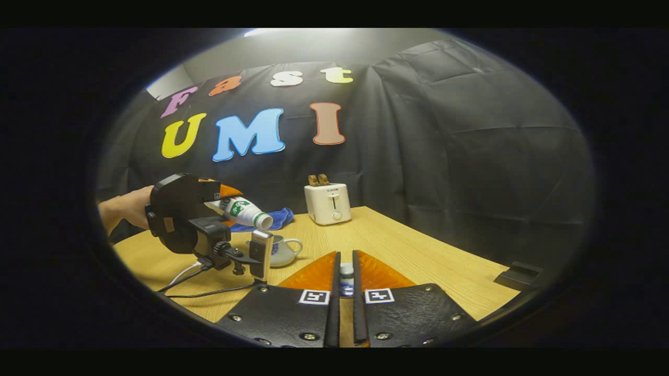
distance the small teapot lid near (x=345, y=275) and the spot at (x=338, y=194)
Give it in cm. Roughly is fine.
45

ok so the spot at (x=281, y=227) and the small teapot lid near (x=345, y=275), which one is further away from the camera in this shot
spot at (x=281, y=227)

Depth to the spot at (x=459, y=194), please. Give it in cm. Roughly is fine.
48

